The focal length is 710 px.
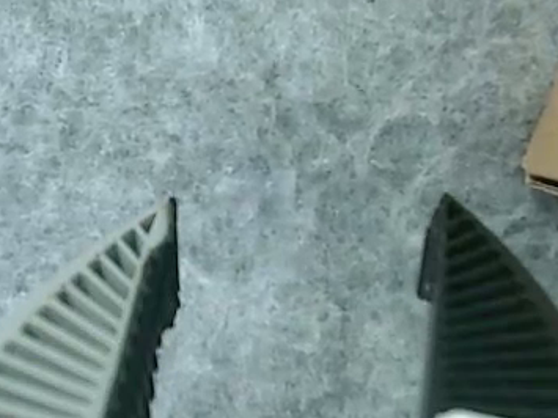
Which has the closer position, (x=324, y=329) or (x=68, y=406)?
(x=68, y=406)

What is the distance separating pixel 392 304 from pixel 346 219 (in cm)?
2.4

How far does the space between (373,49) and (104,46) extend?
62 mm

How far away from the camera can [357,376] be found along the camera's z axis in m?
0.178

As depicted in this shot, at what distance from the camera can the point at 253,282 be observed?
0.171 m

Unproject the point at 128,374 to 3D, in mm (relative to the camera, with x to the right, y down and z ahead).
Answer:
(-20, 22, 97)

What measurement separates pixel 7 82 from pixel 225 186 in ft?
0.182

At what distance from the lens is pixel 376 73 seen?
0.539 feet

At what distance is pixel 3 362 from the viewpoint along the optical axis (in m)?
0.095

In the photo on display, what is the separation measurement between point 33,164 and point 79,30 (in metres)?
0.033

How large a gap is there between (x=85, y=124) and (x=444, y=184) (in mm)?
86

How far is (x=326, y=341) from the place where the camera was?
0.576 ft

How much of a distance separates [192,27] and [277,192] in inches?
1.71

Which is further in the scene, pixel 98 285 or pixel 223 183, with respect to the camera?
pixel 223 183

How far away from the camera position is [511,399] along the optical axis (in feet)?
0.305

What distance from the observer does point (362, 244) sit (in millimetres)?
172

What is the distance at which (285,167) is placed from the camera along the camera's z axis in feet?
0.547

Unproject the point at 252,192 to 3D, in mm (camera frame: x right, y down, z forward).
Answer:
(-6, -4, 167)

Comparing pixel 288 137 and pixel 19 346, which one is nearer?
pixel 19 346

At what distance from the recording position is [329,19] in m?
0.161

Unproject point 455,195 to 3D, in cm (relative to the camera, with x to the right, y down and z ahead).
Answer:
(4.2, -0.3, 17.2)
